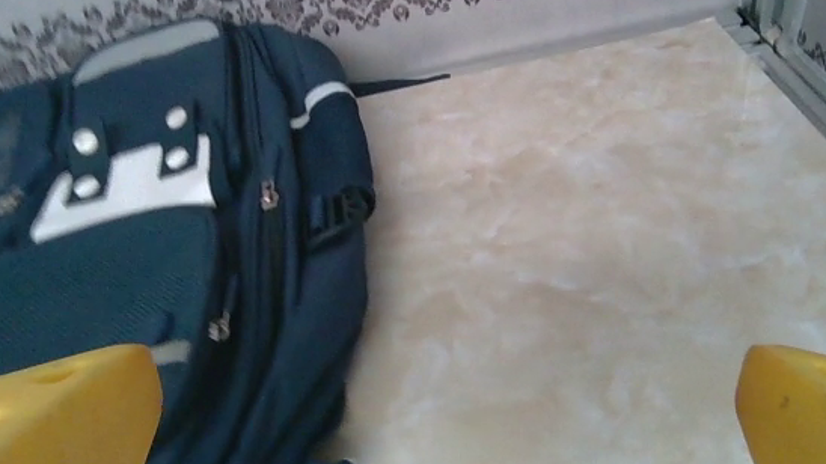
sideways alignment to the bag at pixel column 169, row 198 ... 158 mm left
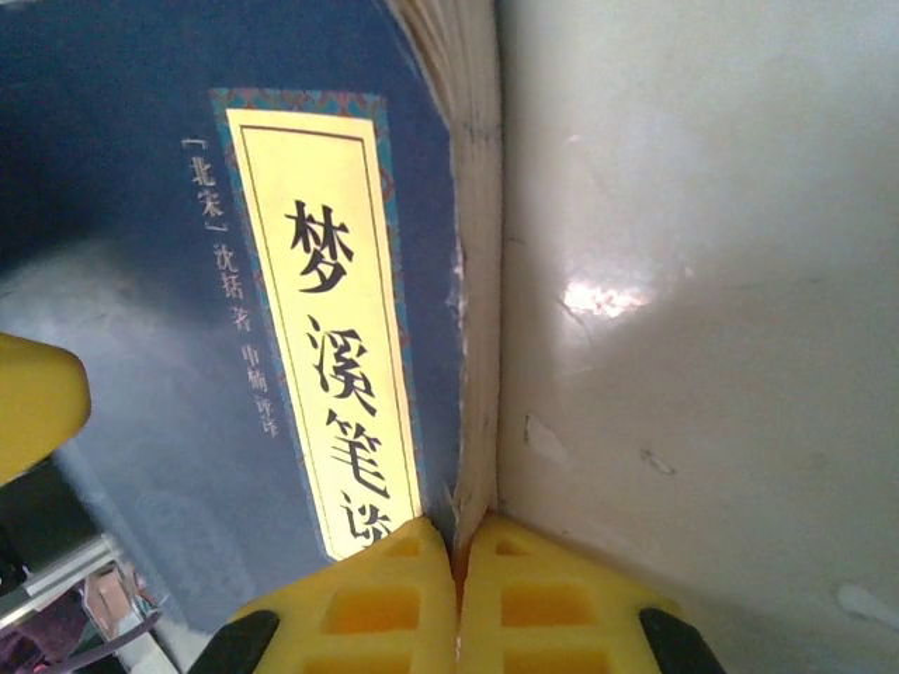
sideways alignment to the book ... 29 mm left
